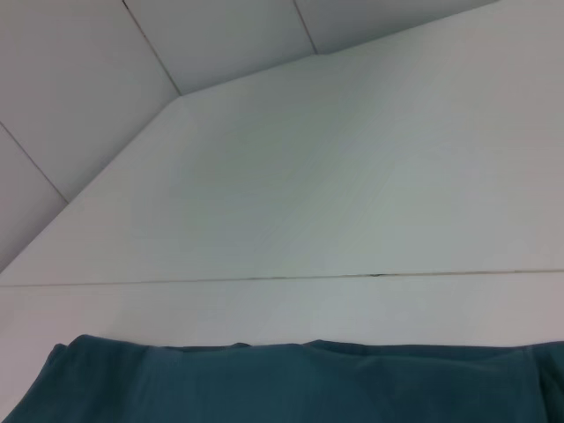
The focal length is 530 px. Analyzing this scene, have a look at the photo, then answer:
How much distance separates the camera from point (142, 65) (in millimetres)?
1202

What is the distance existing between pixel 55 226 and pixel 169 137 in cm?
26.6

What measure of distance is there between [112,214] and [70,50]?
40.1 cm

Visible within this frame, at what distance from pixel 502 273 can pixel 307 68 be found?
67.9 centimetres

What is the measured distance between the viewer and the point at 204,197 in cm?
76.4

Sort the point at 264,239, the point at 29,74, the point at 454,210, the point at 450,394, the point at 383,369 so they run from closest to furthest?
the point at 450,394
the point at 383,369
the point at 454,210
the point at 264,239
the point at 29,74

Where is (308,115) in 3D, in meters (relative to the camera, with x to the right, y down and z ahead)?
(0.033, -0.149, 0.817)

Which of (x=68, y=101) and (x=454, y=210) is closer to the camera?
(x=454, y=210)

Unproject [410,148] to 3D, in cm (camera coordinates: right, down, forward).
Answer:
(14.0, -7.4, 61.0)

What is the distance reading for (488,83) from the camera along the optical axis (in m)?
0.643

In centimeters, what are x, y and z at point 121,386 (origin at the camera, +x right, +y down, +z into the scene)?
(-15.7, 16.5, 51.1)

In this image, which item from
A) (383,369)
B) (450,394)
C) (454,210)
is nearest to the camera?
(450,394)

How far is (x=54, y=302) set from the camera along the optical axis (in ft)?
2.398

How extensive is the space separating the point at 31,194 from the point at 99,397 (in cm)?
61.7

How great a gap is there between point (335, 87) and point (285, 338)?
0.509 meters

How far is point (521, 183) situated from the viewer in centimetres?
47.8

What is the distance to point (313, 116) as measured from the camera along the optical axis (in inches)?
31.78

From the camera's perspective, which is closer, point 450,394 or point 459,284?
point 450,394

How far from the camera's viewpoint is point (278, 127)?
83.9 centimetres

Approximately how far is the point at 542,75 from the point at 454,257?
0.948ft

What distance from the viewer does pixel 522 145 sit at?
0.520 m

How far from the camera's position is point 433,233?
479 mm

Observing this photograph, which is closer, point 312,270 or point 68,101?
point 312,270
